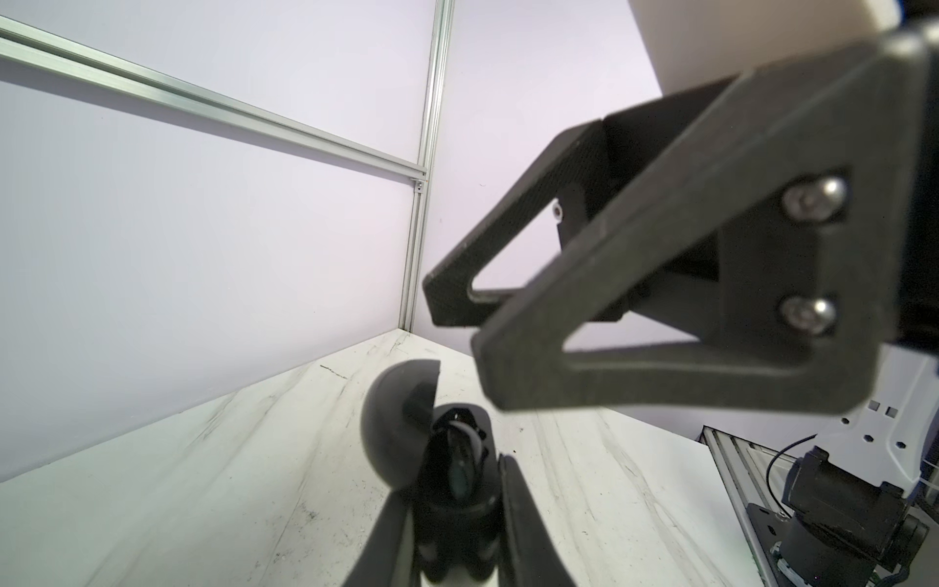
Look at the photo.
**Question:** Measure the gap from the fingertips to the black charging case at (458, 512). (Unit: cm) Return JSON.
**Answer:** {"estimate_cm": 2.5}

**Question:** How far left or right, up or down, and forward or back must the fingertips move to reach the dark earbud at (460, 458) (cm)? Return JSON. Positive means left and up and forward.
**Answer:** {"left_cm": 0.1, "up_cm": 1.8, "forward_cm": -0.9}

